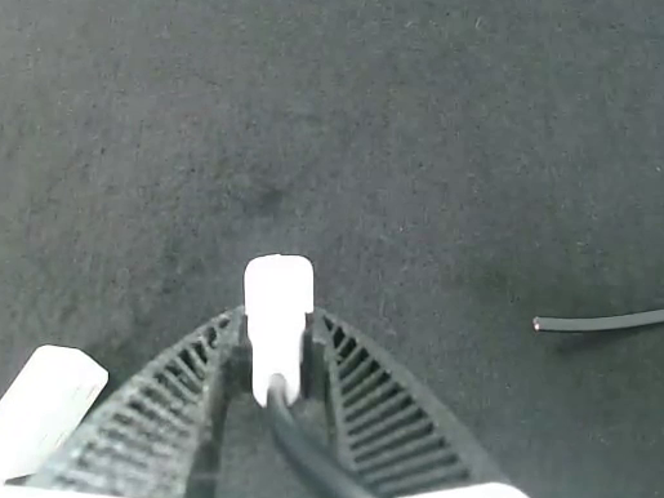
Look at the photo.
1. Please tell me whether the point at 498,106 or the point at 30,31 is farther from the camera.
the point at 30,31
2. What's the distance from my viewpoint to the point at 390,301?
235 mm
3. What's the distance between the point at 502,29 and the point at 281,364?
201 mm
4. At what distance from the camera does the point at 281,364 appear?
123 mm
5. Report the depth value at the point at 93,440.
88 mm
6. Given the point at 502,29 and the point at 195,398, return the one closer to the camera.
the point at 195,398
